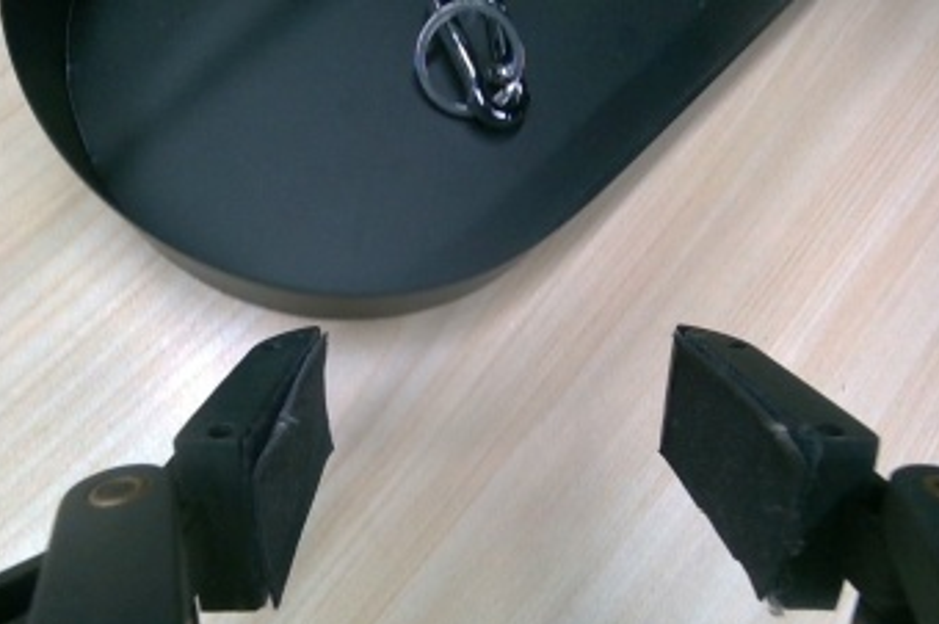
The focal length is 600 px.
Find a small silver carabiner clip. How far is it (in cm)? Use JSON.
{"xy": [490, 75], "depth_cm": 17.6}
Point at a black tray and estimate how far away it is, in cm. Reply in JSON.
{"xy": [238, 117], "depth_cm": 16.5}
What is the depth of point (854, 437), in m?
0.066
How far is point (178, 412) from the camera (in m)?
0.149
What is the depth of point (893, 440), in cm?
18.0
